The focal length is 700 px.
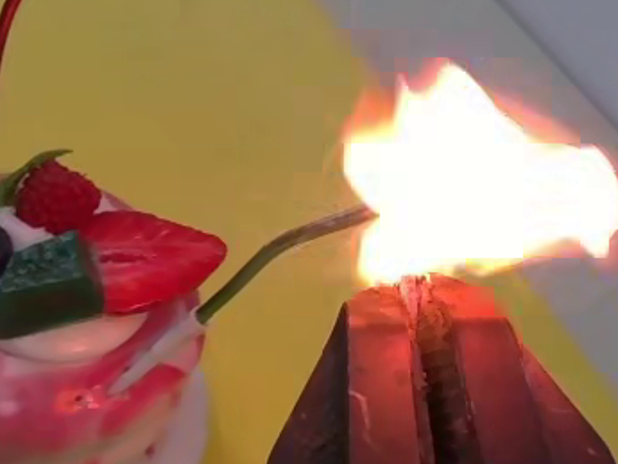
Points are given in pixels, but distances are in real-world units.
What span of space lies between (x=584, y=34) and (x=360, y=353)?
23.97 inches

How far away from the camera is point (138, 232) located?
0.175 metres

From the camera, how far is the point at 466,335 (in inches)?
3.03

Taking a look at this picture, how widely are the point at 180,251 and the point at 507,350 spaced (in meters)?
0.113

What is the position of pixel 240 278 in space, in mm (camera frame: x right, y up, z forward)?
(-14, -10, 152)

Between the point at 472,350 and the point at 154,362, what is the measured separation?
4.31 inches

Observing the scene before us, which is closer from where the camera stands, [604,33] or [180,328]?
[180,328]

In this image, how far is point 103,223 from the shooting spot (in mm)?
175

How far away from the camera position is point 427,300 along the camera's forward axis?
89mm

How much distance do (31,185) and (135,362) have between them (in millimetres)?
49

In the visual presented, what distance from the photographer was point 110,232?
6.83 inches

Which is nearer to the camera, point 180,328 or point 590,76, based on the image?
point 180,328

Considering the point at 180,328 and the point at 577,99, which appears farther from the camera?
the point at 577,99

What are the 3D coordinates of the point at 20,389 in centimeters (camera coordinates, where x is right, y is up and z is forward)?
(-6.3, -3.4, 15.5)

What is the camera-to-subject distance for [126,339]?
16.7 centimetres

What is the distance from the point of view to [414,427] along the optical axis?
0.066 m

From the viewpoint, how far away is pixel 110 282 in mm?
165
